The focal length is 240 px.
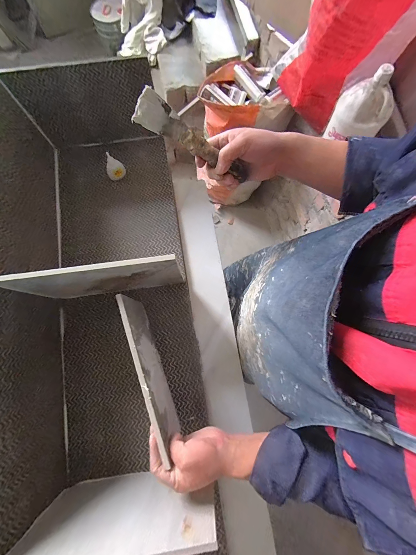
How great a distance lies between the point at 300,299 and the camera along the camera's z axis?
0.791 ft

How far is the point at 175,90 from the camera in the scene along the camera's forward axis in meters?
1.27

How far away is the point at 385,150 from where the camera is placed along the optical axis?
0.34m

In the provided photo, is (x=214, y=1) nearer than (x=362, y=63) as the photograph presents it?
No

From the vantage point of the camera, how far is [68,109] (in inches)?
21.33

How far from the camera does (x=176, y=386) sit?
51.3 centimetres

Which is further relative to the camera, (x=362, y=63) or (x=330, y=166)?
(x=362, y=63)

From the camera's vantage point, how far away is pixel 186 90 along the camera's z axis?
1.28 m

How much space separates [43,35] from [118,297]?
2711 millimetres

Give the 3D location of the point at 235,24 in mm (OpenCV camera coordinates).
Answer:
(141, -1284, 1198)

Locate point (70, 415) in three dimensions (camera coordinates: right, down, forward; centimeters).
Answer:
(-28.6, 28.7, 49.3)

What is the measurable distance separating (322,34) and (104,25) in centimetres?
150.0

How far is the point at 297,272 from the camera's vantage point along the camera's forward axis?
29.4 cm

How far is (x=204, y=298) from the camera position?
1.885ft

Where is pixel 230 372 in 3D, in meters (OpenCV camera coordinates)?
(0.051, 0.216, 0.535)

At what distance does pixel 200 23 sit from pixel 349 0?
39.40 inches

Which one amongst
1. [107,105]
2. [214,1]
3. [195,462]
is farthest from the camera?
[214,1]

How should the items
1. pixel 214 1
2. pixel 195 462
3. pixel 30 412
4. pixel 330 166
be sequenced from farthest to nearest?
1. pixel 214 1
2. pixel 30 412
3. pixel 330 166
4. pixel 195 462

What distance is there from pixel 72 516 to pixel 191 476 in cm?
22.2

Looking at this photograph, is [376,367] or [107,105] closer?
[376,367]

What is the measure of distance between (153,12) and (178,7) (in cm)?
15.4

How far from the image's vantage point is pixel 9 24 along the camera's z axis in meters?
1.66

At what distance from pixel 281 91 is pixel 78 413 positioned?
4.031ft
